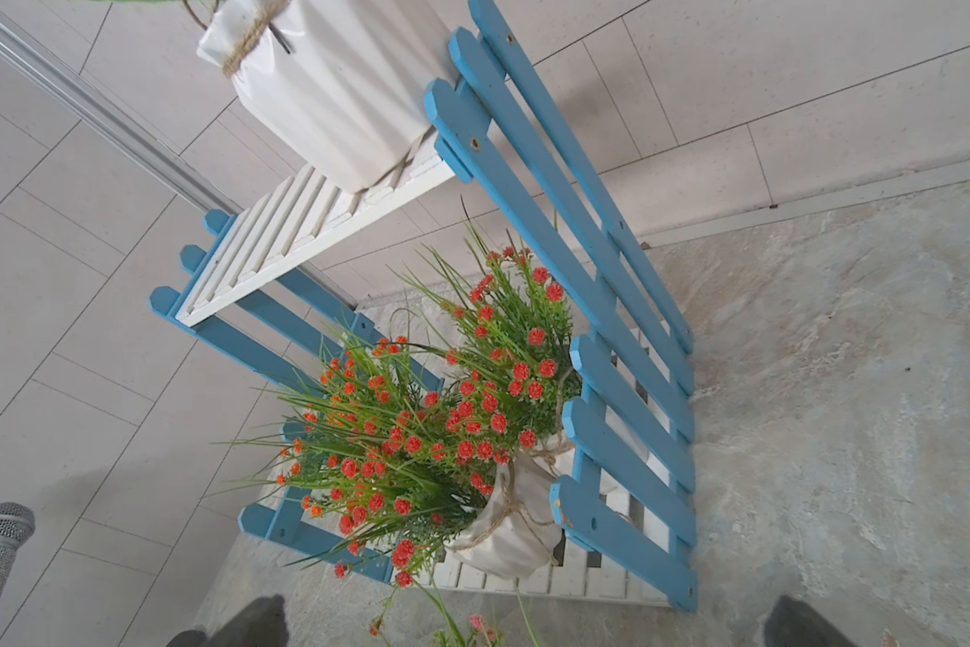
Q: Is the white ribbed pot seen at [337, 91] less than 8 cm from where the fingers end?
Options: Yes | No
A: No
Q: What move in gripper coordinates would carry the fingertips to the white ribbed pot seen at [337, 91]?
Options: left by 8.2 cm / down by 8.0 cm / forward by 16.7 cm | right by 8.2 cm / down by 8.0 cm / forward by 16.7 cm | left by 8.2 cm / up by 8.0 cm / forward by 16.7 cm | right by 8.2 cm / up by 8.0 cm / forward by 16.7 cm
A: left by 8.2 cm / up by 8.0 cm / forward by 16.7 cm
